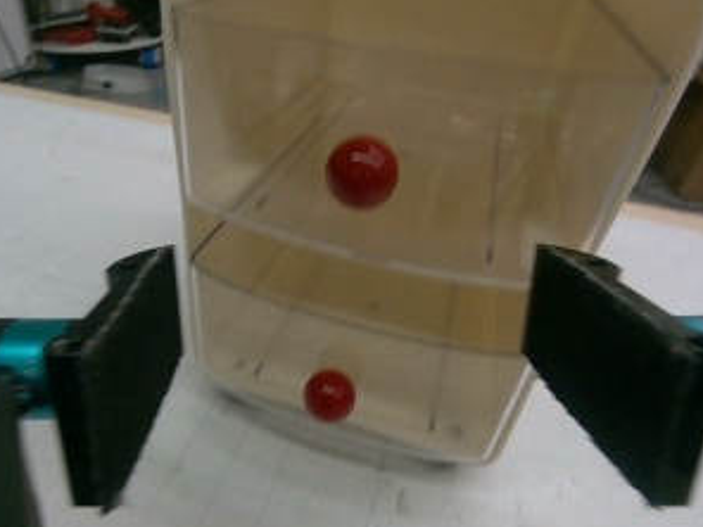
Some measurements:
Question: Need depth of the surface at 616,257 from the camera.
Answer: Roughly 14.7 inches from the viewpoint.

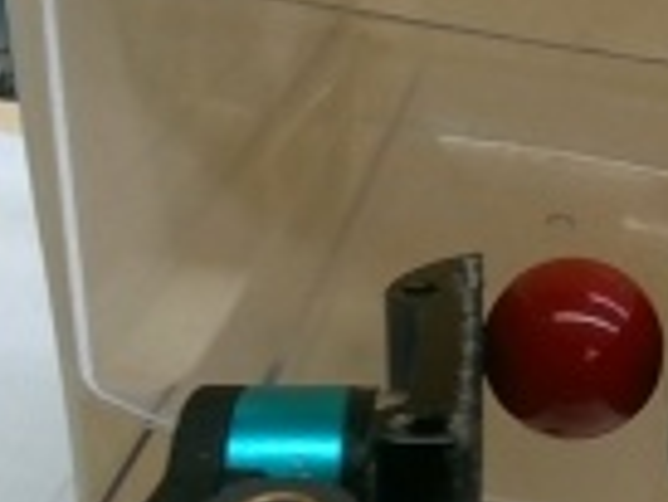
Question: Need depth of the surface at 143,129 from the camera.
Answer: Roughly 5.8 inches from the viewpoint.

